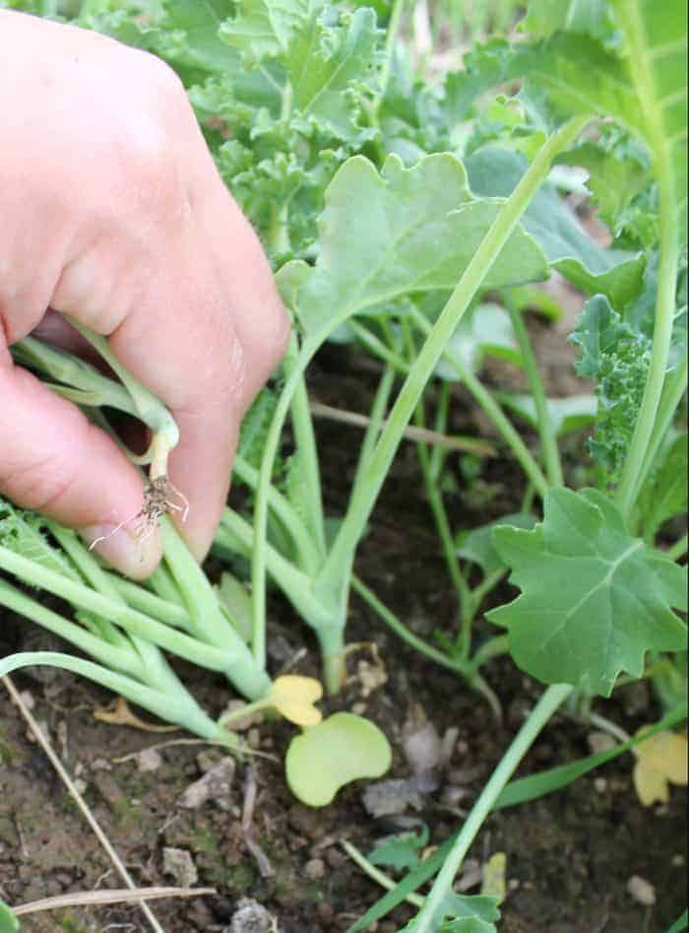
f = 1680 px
<question>Can you estimate how long the round leaf located at 335,757 is?</question>
<answer>0.025m.</answer>
<question>Quick one: depth of the curly kale leaf located at 613,379?</question>
<answer>0.366m.</answer>
